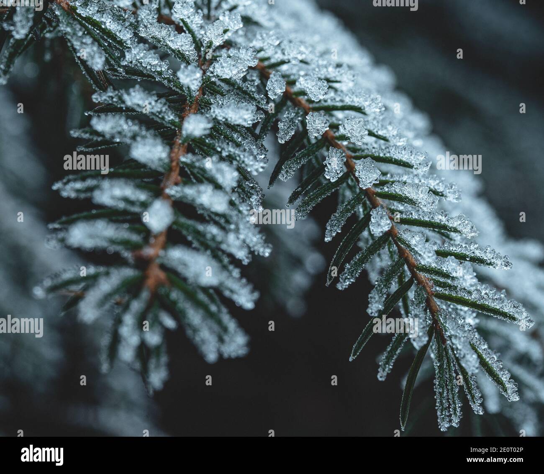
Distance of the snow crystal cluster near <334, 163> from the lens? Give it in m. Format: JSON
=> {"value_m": 0.080}
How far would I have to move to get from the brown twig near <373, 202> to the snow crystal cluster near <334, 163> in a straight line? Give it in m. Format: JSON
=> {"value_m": 0.008}
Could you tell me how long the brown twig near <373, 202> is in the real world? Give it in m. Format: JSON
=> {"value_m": 0.050}
